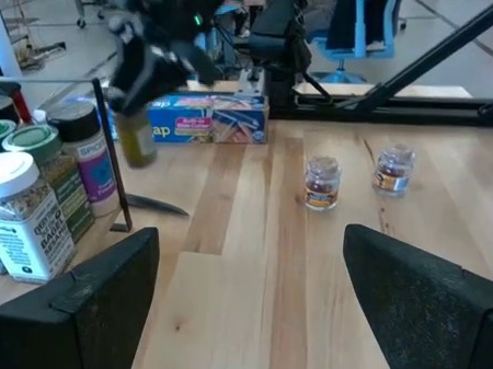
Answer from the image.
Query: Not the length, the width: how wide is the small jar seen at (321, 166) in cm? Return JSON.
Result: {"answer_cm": 3.7}
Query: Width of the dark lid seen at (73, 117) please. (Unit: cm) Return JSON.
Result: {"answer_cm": 3.5}
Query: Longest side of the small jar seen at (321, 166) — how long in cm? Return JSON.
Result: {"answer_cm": 6.4}
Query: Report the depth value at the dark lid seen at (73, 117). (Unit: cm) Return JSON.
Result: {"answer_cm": 30.6}
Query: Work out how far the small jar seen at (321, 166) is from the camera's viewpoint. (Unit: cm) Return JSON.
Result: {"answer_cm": 40.6}
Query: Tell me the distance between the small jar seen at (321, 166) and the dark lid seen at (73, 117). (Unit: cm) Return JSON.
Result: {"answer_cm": 26.6}
